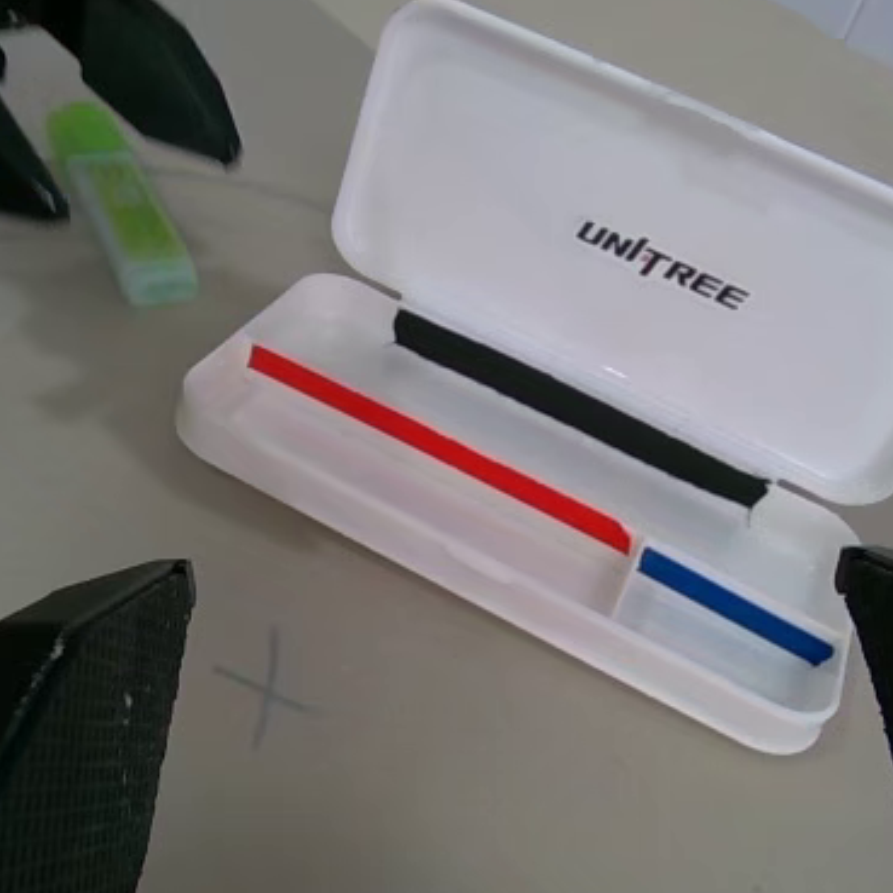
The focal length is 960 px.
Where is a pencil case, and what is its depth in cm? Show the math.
Pixel: (652, 405)
Opposite edges: (332, 233), (884, 497)
Size in the image = sqrt((884 - 332)**2 + (497 - 233)**2) = 612 px
Actual size ~ 20.8 cm
Depth = focal length * actual size / size in the image = 960 * 20.8 / 612 = 32.6 cm
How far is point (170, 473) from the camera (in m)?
0.279
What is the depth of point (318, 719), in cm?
22.8
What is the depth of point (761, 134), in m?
0.272
